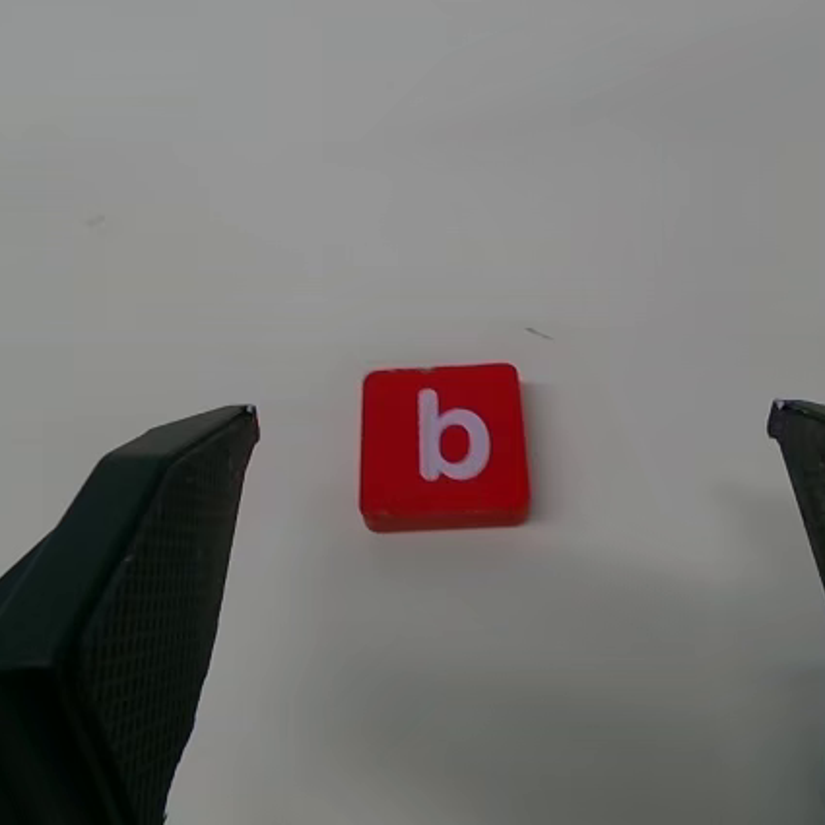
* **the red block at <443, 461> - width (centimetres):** 3
